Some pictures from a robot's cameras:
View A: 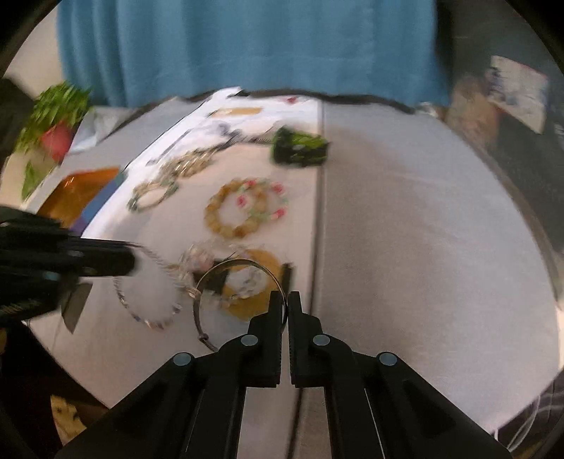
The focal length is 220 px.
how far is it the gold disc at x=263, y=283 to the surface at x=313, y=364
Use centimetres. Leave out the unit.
8.7
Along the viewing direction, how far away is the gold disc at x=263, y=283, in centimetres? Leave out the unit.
15.1
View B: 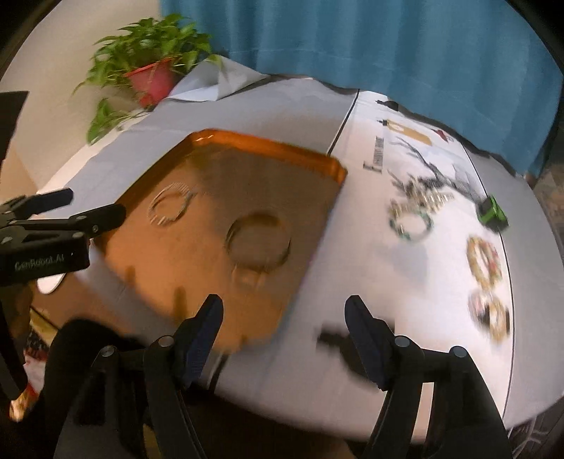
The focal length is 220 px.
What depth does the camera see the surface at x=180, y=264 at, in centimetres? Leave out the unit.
19.0
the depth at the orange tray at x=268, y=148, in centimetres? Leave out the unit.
29.3
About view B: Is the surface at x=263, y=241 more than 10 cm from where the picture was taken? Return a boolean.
True
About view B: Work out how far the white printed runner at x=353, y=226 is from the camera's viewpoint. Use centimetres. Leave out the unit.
21.8
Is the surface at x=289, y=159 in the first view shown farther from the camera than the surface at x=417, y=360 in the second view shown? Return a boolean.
True
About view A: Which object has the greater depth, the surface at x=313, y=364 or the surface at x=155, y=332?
surface at x=155, y=332
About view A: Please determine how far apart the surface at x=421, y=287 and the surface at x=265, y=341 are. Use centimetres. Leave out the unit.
13.0
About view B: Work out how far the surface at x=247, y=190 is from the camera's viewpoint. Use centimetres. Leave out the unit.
24.8
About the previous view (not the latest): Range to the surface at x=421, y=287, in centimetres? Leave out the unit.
14.1
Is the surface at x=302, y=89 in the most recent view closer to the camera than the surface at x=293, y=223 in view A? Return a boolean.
False
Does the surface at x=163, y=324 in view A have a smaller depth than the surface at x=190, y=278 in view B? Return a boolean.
True
